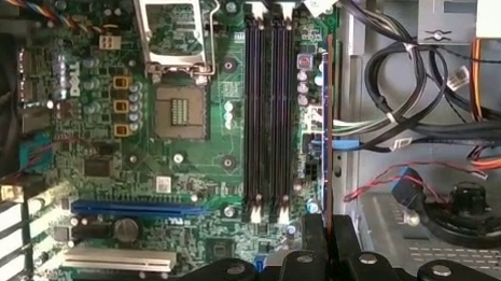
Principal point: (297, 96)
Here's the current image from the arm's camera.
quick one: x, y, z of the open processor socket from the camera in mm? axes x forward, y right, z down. (327, -90, 6)
